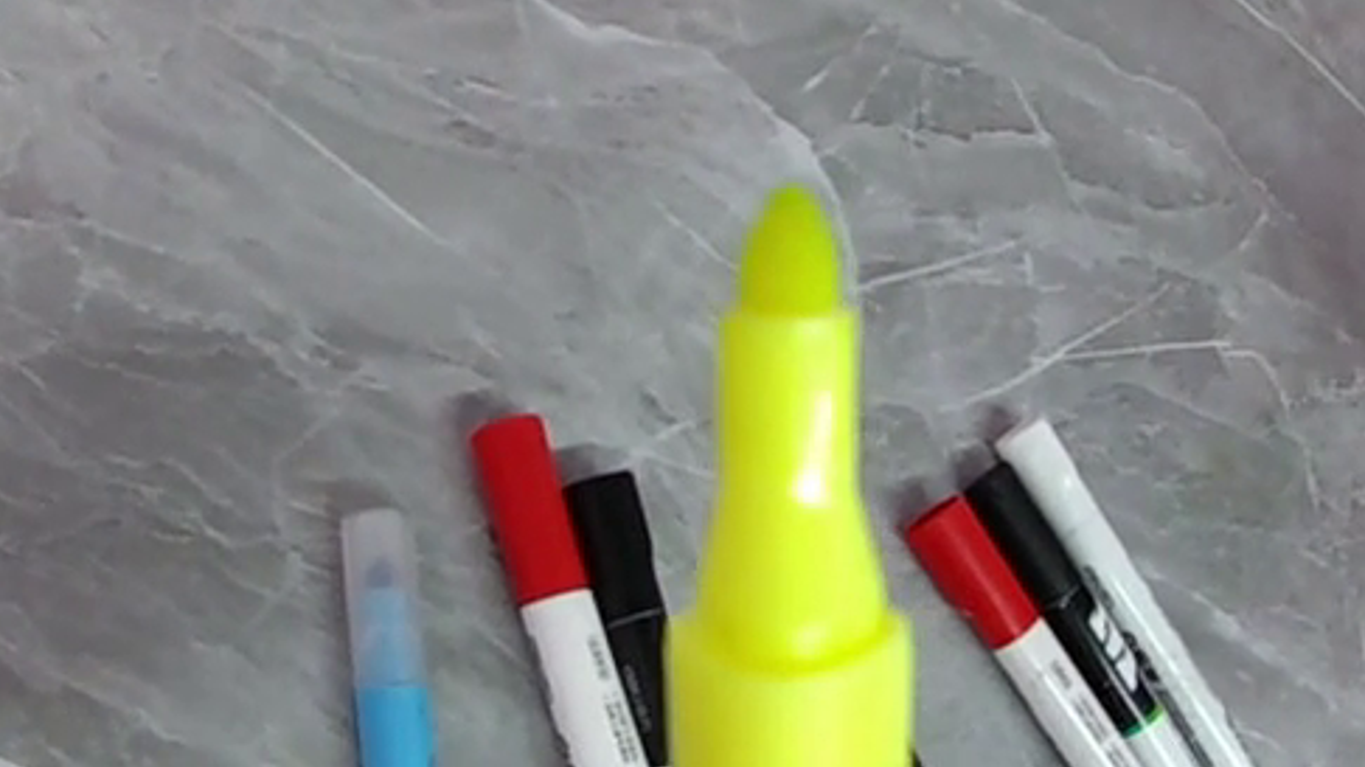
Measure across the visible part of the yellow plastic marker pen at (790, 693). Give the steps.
Real span ≈ 1.4 cm
Endpoints: (669, 693), (911, 693)
Span in the image = 911 - 669 = 242 px
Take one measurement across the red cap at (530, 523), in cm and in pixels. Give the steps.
Real span ≈ 3.8 cm
Endpoints: (502, 418), (551, 597)
Span in the image = √((551 - 502)² + (597 - 418)²) = 186 px
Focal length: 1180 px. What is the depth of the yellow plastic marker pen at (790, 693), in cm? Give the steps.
Distance from the camera = focal length × real span / span in the image = 1180 × 1.4 / 242 = 6.8 cm
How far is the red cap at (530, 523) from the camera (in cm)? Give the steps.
Distance from the camera = focal length × real span / span in the image = 1180 × 3.8 / 186 = 24.1 cm
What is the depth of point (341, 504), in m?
0.23
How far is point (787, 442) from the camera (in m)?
0.07
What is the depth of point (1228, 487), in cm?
36.8
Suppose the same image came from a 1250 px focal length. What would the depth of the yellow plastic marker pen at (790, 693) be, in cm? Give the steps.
Distance from the camera = focal length × real span / span in the image = 1250 × 1.4 / 242 = 7.2 cm
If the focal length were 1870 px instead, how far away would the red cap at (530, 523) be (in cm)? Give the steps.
Distance from the camera = focal length × real span / span in the image = 1870 × 3.8 / 186 = 38.2 cm
